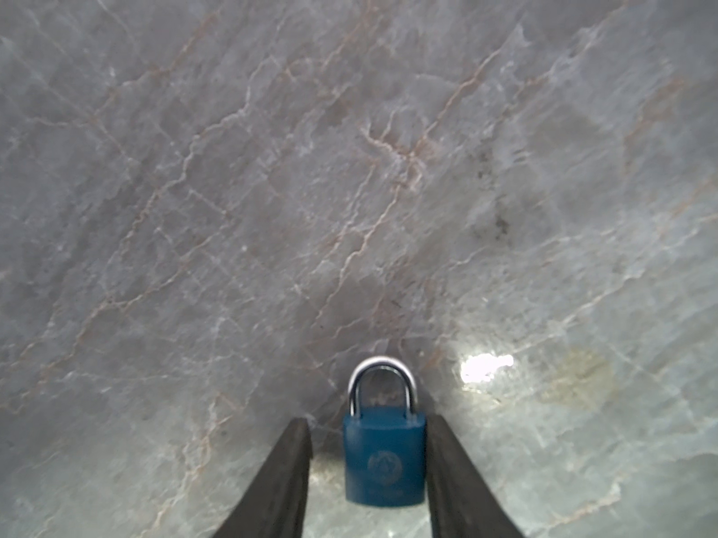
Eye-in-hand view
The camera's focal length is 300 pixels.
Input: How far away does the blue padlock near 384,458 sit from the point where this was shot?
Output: 8.7 centimeters.
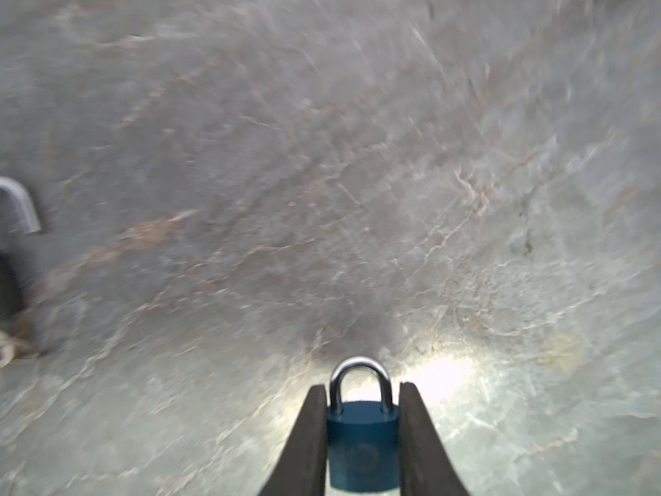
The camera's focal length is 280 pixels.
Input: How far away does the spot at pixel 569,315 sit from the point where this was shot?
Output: 12.5 centimeters.
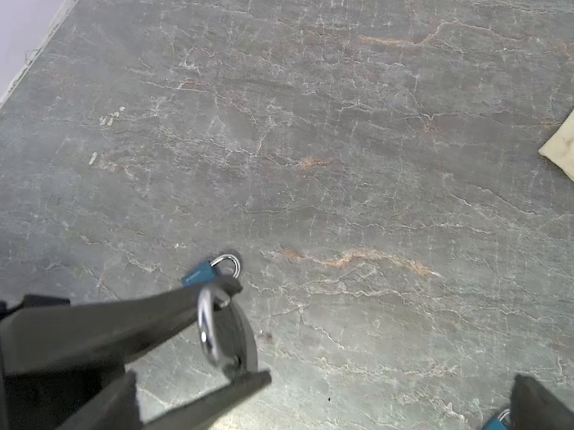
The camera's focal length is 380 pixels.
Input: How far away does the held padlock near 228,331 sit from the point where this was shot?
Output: 15.4 centimeters.
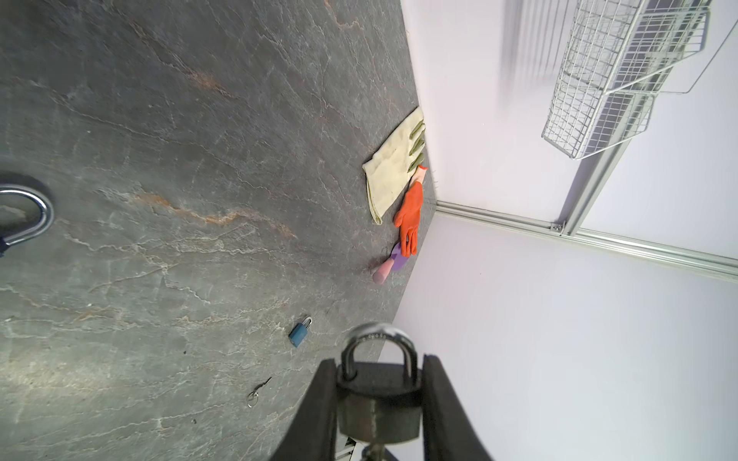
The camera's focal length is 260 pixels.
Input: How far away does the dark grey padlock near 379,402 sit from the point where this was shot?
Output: 8.7 centimeters.
